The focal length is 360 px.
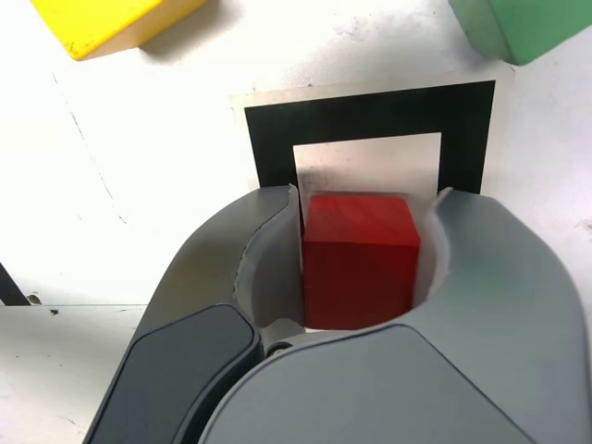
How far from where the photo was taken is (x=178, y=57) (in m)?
0.142

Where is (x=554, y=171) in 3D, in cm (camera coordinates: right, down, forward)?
(10.8, -2.1, 14.8)

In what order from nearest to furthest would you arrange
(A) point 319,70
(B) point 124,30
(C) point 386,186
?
(B) point 124,30
(A) point 319,70
(C) point 386,186

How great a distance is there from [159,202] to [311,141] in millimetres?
82

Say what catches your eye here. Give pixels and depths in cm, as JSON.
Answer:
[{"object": "red cube", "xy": [361, 265], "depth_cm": 12.4}]

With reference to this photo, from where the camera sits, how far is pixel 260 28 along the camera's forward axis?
13.3 cm

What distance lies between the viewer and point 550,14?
0.291 feet

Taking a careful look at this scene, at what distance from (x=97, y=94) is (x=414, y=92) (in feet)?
0.434

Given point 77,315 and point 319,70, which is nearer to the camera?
point 319,70

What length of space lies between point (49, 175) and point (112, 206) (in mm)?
33

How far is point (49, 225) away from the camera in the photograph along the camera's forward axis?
196 mm

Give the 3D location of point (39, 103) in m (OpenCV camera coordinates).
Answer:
(-0.113, -0.053, 0.159)

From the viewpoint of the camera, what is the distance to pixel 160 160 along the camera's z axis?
0.167 metres

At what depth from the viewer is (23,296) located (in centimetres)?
23.0

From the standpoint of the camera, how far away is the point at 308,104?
5.74 inches

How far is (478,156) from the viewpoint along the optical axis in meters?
0.149

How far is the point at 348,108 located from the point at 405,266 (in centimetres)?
6.7

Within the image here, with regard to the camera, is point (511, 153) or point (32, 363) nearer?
point (511, 153)
